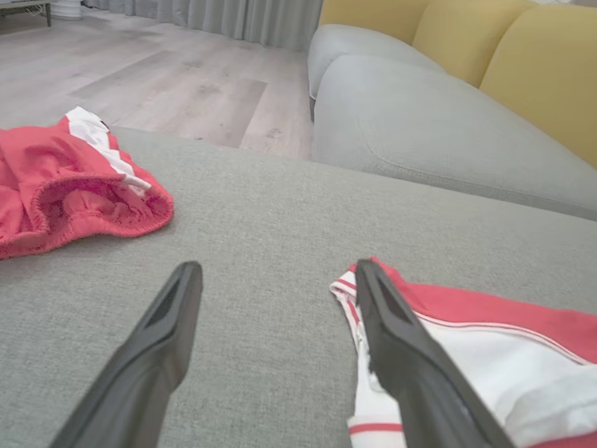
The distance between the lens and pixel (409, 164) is 25.9 in.
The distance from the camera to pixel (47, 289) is 8.7 in.
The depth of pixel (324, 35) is 87.3 in.
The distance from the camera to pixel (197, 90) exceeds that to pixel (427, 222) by 60.9 in.
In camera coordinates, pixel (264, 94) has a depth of 83.8 in.
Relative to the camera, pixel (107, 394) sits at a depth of 2.5 in.
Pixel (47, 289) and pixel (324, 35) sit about 90.1 in from each other.
